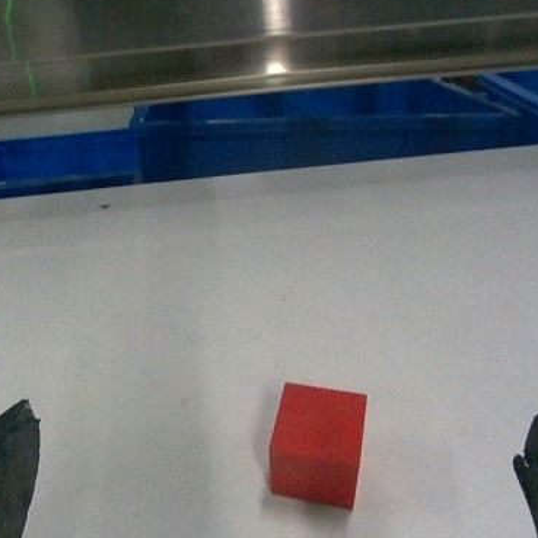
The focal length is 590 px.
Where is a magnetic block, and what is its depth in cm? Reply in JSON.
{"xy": [318, 442], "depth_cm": 22.9}
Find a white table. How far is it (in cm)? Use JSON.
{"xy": [112, 340], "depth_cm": 33.3}
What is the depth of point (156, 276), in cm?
37.6
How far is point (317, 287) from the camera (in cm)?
35.6
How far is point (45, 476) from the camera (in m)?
0.268
